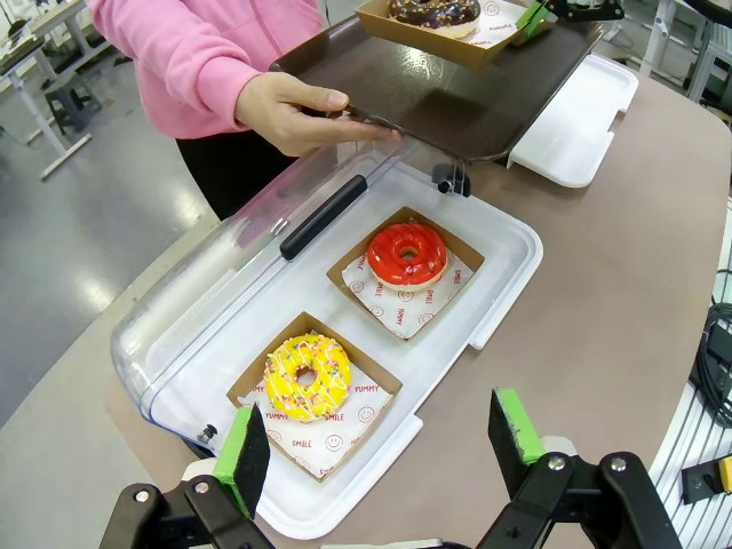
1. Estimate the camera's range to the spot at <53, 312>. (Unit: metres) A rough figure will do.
around 1.67 m
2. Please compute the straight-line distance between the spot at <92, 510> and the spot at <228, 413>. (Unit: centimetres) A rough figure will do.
around 138 cm
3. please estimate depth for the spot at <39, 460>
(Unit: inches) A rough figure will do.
around 50 in
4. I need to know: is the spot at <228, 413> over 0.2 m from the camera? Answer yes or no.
yes
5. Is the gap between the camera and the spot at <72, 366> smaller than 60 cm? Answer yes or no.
no
